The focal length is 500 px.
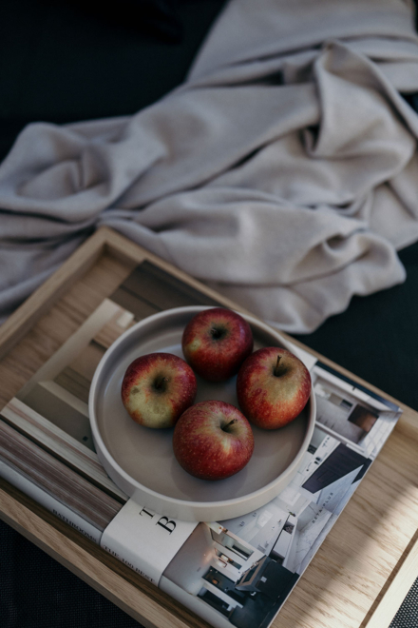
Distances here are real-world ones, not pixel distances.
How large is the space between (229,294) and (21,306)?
37 cm

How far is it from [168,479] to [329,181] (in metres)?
0.65

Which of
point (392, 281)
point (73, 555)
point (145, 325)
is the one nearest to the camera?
point (73, 555)

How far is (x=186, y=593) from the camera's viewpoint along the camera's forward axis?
21.2 inches

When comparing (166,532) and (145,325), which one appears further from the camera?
(145,325)

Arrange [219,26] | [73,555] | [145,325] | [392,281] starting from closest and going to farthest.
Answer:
[73,555] → [145,325] → [392,281] → [219,26]

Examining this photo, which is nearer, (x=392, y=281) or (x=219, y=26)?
(x=392, y=281)

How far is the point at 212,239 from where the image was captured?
89cm

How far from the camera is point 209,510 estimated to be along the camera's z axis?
0.55 metres

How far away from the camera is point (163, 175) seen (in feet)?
3.29

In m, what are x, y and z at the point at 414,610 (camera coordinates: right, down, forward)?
(0.30, 0.44, 0.74)

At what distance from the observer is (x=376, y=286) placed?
91 centimetres

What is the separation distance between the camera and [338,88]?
3.16 feet

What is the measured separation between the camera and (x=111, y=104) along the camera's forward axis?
3.63 feet

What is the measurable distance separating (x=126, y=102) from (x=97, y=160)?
20 centimetres

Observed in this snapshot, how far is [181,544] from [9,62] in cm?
107

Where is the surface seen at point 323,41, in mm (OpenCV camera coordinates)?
(241, -573, 1048)

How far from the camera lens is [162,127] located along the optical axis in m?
1.02

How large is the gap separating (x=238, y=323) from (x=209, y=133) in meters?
0.51

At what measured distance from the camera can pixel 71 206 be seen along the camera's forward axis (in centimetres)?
93

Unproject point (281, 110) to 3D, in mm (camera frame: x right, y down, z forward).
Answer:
(141, -395, 968)

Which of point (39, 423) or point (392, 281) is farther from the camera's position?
point (392, 281)

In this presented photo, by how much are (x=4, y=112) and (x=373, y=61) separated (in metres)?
0.79
